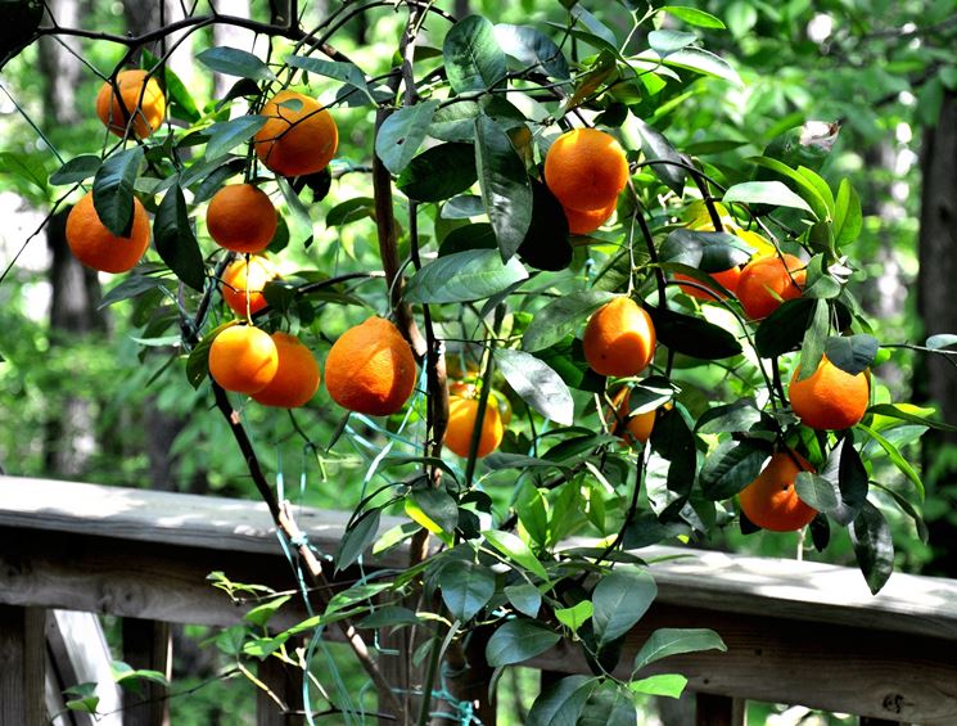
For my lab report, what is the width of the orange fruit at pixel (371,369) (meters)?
0.07 m.
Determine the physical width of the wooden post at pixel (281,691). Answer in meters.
0.05 m.
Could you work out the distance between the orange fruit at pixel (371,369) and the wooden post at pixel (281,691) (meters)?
0.55 m.
